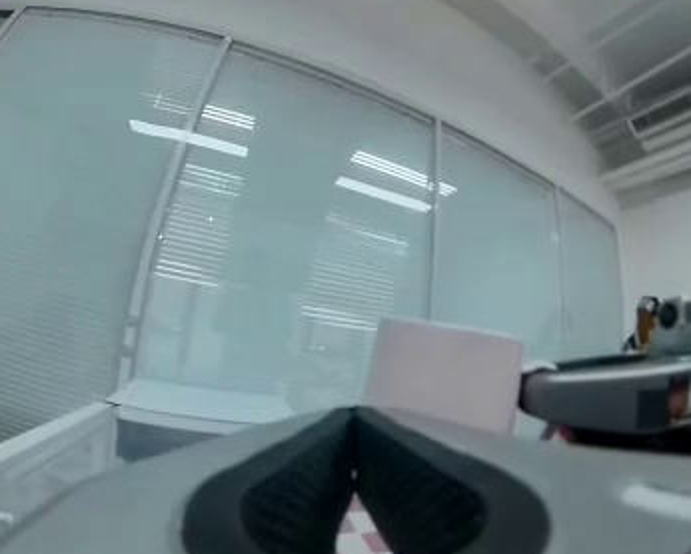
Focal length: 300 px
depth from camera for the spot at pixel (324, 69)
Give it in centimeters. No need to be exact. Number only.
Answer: 133
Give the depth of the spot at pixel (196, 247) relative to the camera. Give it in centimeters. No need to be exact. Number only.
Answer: 101
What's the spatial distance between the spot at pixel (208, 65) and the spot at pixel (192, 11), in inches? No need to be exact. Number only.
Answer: 17
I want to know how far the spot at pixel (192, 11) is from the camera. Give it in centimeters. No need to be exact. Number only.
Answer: 111
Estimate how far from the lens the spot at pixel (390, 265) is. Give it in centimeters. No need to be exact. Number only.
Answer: 133
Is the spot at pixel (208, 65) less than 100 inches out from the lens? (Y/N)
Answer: Y
